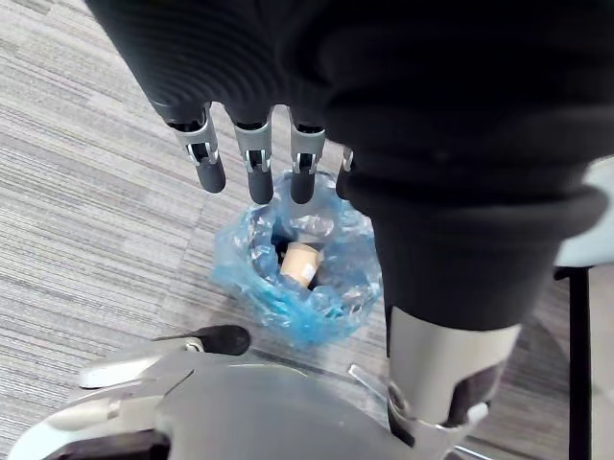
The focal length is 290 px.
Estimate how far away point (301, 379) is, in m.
0.14
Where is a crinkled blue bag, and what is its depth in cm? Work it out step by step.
Position in the image: (324, 313)
Edges: (253, 207), (359, 326)
Size in the image = √((359 - 253)² + (326 - 207)²) = 159 px
True size ≈ 21.0 cm
Depth = focal length × true size / size in the image = 290 × 21.0 / 159 = 38.3 cm
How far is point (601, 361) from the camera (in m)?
0.79
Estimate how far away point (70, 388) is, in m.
0.47
